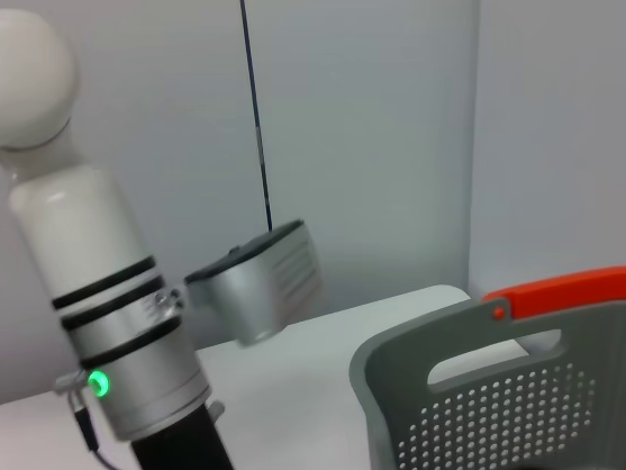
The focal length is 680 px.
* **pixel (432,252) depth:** 82.8 centimetres
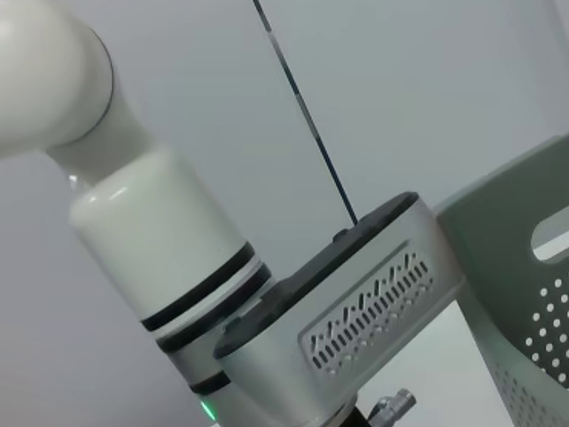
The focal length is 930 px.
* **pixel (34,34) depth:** 35.9 centimetres
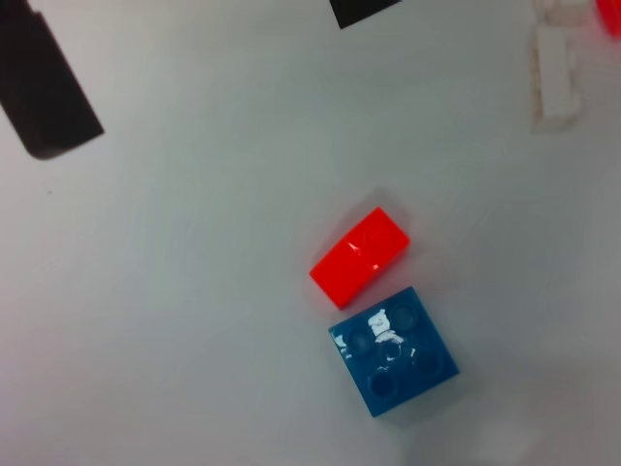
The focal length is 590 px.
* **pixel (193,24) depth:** 22.1 centimetres
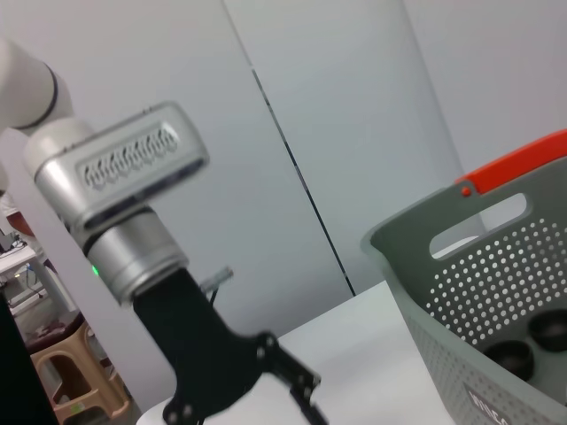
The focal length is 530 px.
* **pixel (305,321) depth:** 86.6 centimetres
